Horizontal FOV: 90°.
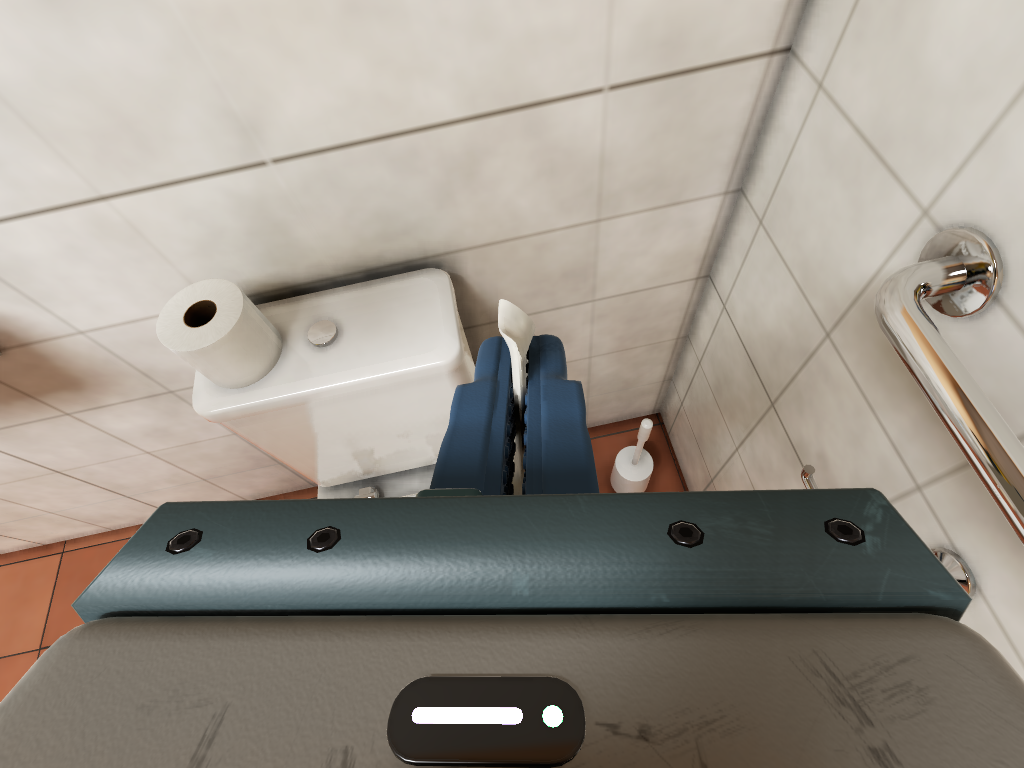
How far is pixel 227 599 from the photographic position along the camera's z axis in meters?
0.06

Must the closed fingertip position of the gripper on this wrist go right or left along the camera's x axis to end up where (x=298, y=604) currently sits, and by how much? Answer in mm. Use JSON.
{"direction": "left", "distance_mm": 30}

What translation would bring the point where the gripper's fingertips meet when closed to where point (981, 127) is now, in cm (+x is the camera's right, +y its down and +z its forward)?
(36.0, -19.2, 23.0)

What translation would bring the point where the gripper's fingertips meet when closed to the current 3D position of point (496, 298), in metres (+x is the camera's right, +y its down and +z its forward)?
(-0.030, -0.142, 0.719)

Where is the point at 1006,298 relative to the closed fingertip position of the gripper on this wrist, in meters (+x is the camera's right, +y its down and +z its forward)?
(0.388, -0.061, 0.239)

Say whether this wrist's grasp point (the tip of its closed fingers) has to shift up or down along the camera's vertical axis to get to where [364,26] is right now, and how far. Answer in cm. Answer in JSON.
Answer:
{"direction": "up", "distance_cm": 33.8}

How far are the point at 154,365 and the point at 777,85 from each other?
3.363 ft

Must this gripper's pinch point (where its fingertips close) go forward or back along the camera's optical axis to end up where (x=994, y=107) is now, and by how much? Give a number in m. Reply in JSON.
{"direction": "forward", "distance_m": 0.217}

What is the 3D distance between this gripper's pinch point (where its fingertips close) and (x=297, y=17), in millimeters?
499

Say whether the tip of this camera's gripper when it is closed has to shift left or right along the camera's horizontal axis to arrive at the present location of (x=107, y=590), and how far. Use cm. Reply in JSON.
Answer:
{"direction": "left", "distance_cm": 5.7}

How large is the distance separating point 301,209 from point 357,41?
22.5cm

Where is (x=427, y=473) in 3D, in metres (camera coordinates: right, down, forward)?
(-0.169, 0.179, 1.017)

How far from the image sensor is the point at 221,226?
0.65 metres

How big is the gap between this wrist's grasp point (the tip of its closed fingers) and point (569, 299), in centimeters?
78.0

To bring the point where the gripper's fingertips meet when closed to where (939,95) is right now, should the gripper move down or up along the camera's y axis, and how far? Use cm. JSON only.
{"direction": "up", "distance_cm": 23.3}

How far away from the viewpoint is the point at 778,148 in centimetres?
65.2

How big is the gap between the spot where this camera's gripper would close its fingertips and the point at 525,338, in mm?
26

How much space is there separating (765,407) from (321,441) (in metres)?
0.73

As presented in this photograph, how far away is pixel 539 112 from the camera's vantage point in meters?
0.60

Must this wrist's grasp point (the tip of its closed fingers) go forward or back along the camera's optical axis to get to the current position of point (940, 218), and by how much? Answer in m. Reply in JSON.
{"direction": "forward", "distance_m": 0.281}
